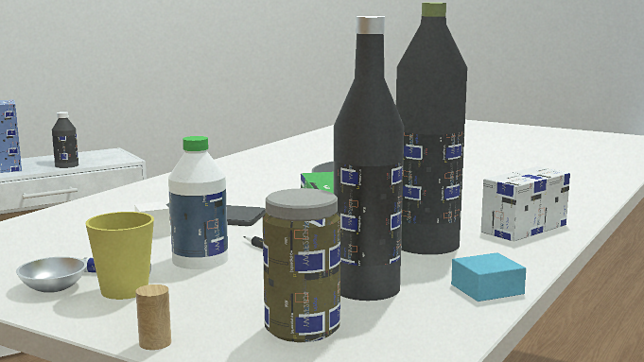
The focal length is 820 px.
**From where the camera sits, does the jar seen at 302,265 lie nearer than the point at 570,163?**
yes

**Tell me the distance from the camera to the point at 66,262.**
0.960 m

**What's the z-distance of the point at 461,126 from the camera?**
1.018 m

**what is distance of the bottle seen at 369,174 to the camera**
0.856 m

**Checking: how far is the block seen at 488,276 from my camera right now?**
0.883 m

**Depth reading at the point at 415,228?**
1.036 m

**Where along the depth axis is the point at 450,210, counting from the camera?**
1.034 m

